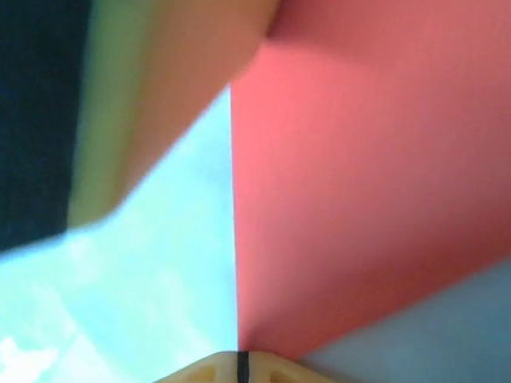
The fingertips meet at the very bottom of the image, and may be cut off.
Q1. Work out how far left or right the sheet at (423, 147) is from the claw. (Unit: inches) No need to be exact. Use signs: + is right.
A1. 1

